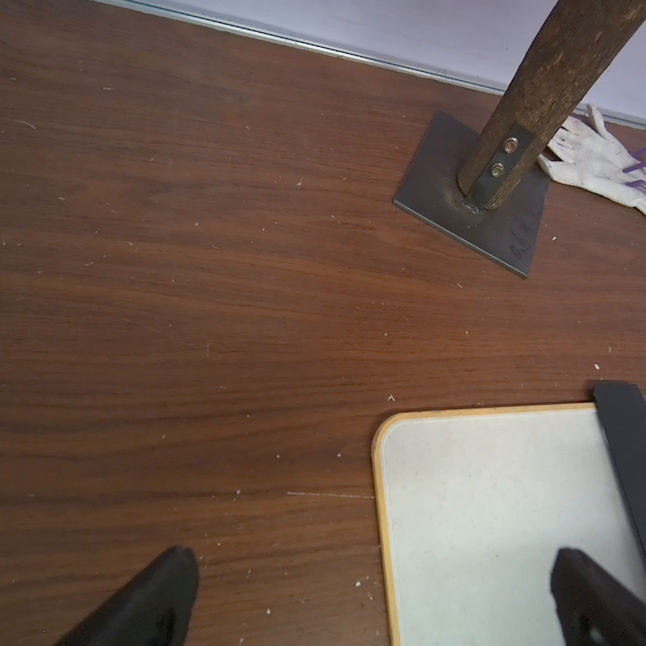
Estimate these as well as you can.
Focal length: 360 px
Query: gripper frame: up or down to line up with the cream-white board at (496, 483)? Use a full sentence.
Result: In the tool frame, the vertical direction toward the cream-white board at (496, 483) is down.
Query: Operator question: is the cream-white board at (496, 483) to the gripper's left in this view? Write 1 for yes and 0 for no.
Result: 0
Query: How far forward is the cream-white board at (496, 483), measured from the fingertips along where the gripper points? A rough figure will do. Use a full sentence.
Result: Moving straight along its axis, the tool tip reaches the level of the cream-white board at (496, 483) after 12 cm.
